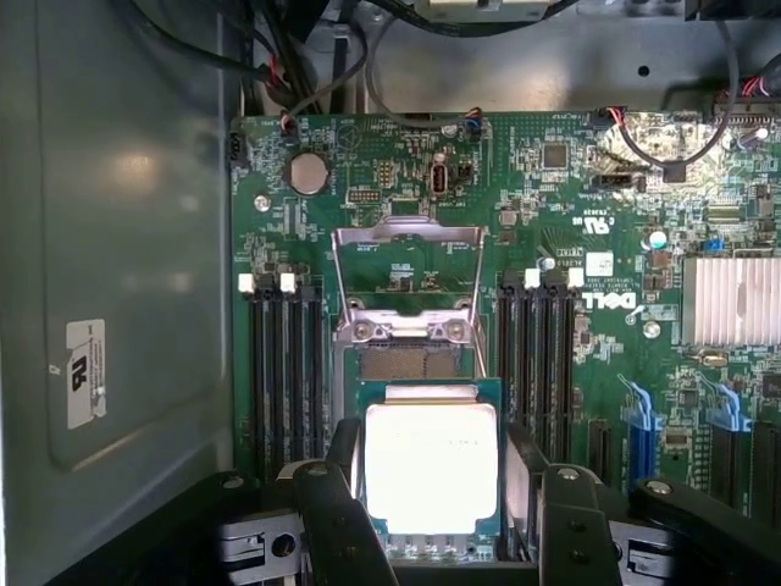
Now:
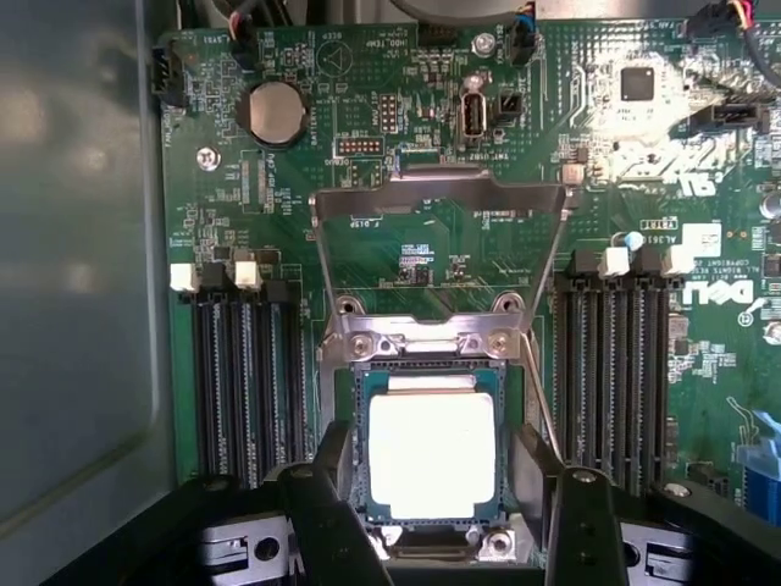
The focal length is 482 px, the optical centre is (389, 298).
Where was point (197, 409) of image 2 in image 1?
[250, 372]
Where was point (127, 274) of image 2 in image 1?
[210, 280]
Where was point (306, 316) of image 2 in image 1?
[326, 311]
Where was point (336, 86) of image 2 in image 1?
[349, 155]
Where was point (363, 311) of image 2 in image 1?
[363, 307]
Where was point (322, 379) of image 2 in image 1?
[336, 354]
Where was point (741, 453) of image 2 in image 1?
[626, 413]
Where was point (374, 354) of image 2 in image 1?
[371, 337]
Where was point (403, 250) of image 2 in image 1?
[392, 267]
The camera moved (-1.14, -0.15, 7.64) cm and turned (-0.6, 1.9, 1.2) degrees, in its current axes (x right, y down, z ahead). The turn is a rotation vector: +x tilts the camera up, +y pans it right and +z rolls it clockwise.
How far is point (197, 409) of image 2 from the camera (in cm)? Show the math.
Match in image 1: (250, 372)
Lens distortion: small
Corrected for the turn = (250, 372) rotated by (0.6, -1.9, -1.2) degrees = (234, 371)
Parallax in y = 371 - 409 = -38 px
Pixels from centre = 371 - 298 = 73 px
Depth = (focal length · move down - pixels from centre · move ahead) / parallax = (482 · (-0.15) - 73 · 7.64) / (-38) = (-72.3 - 557.72) / (-38) = -630.02 / (-38) = 16.6 cm
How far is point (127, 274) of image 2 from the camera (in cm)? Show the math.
Match in image 1: (210, 280)
Lens distortion: small
Corrected for the turn = (210, 280) rotated by (0.6, -1.9, -1.2) degrees = (191, 279)
Parallax in x = 191 - 127 = 64 px
Pixels from centre = 191 - 389 = -198 px
Depth = (focal length · move right - pixels from centre · move ahead) / parallax = (482 · (-1.14) - (-198) · 7.64) / 64 = (-549.48 - (-1512.72)) / 64 = 963.24 / 64 = 15.1 cm
